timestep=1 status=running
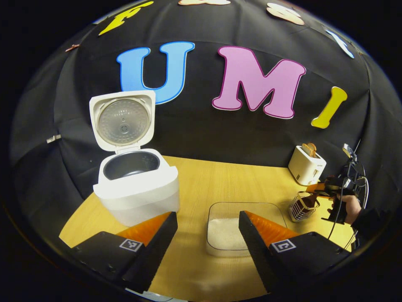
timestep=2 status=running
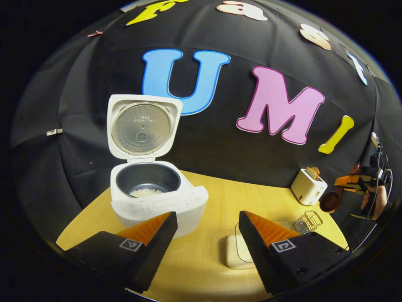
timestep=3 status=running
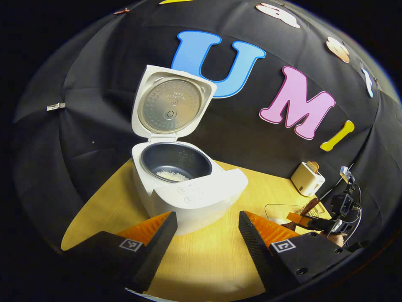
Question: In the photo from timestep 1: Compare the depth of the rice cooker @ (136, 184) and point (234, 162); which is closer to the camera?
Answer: rice cooker @ (136, 184)

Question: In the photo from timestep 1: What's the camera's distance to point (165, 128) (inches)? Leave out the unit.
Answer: 23.6

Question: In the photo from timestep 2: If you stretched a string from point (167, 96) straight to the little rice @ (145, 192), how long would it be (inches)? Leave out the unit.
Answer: 16.6

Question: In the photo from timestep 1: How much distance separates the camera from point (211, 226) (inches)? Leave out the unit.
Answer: 13.8

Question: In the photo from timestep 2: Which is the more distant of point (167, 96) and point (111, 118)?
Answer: point (167, 96)

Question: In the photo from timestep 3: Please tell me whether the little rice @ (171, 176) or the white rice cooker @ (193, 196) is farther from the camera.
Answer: little rice

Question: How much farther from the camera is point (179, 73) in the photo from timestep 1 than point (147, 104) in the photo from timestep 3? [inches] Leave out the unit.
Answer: 3.5

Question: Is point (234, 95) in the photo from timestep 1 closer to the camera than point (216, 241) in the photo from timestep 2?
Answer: No

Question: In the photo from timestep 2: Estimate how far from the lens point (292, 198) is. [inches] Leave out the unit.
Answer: 24.0

